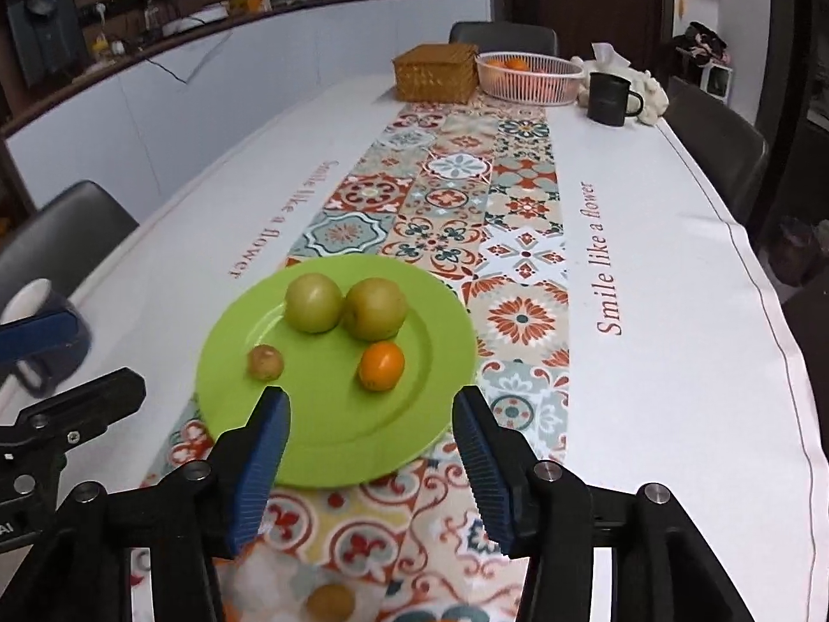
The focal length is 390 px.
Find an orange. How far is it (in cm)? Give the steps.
Pixel: (381, 367)
Endpoints: (381, 341), (381, 391)
Size in the image = 391 - 341 = 50 px
Physical size ≈ 3.4 cm
Depth = focal length * physical size / size in the image = 390 * 3.4 / 50 = 26.5 cm
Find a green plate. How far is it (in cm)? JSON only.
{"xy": [349, 433], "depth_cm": 25.2}
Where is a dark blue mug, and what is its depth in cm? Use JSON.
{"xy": [41, 372], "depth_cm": 29.0}
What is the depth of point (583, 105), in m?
0.697
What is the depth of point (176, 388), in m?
0.302
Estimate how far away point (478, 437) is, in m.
0.096
